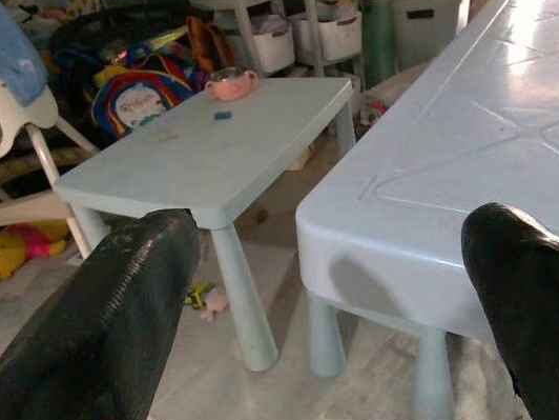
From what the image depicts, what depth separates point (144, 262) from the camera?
0.249 feet

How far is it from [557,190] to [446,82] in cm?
16.8

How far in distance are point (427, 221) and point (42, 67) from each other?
1.317m

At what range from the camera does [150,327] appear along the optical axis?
3.01 inches

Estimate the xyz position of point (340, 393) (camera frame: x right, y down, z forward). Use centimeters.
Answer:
(12.5, 37.0, 86.2)

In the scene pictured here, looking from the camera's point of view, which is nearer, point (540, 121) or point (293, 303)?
point (540, 121)

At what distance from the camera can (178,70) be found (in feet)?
4.724

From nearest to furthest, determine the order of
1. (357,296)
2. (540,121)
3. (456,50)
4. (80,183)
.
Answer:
(357,296)
(540,121)
(456,50)
(80,183)

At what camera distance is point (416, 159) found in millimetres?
232

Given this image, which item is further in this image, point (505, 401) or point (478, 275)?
point (505, 401)

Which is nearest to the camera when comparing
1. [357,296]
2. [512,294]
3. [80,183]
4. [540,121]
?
[512,294]

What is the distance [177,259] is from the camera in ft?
0.294

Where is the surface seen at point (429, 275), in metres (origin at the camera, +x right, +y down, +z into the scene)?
(0.060, 0.026, 0.169)

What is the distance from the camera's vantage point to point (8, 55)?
1150mm

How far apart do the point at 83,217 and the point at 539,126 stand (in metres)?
0.962

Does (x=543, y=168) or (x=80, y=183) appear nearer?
(x=543, y=168)

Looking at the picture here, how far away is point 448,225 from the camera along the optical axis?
0.181m

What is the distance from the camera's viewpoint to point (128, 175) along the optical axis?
0.930 meters

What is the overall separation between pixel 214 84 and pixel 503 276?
1.205m

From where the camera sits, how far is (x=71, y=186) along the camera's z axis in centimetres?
93.9

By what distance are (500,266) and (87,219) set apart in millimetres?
1034

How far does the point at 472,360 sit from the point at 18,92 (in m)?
1.224

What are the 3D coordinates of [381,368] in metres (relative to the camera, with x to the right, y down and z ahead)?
(0.211, 0.326, 0.872)
